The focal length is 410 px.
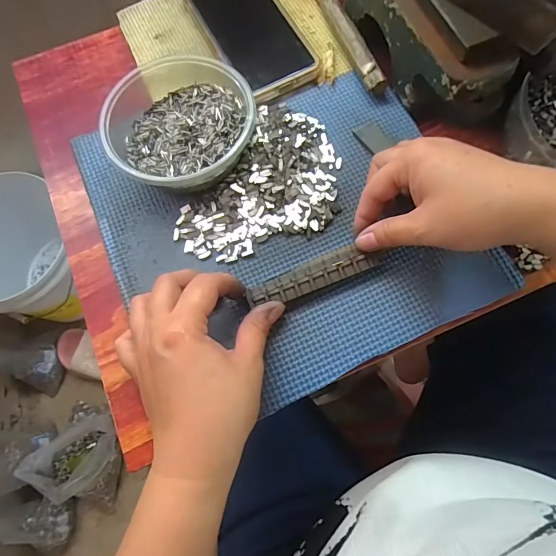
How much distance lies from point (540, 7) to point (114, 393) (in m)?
0.373

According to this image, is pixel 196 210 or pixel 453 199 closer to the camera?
pixel 453 199

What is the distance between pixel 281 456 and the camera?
0.432 metres

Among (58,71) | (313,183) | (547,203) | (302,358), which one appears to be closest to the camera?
(547,203)

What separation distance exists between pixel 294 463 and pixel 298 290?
230 mm

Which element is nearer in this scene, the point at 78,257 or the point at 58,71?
the point at 78,257

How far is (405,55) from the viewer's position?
1.052 feet

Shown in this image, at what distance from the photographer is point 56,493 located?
0.763m

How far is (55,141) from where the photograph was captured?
0.372 meters

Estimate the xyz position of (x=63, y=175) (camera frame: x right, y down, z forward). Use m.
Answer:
(-0.189, -0.090, 0.363)

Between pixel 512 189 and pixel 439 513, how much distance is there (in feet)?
0.759

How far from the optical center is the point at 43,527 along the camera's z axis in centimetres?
82.5

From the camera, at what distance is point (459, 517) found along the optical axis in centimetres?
28.7

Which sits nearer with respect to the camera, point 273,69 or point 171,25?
point 273,69

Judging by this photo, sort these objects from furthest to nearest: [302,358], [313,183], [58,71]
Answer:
[58,71] > [313,183] > [302,358]

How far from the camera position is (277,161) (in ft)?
1.067

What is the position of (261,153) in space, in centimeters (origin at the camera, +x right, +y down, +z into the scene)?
(-1.3, -10.0, 32.8)

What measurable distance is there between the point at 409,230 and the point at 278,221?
0.103 meters

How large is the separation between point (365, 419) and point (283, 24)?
844 mm

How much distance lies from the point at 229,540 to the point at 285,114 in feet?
1.291

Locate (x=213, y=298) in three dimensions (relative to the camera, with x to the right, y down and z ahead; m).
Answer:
(-0.041, 0.013, 0.260)

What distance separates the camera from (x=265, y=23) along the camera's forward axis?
0.380m

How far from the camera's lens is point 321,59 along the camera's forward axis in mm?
365
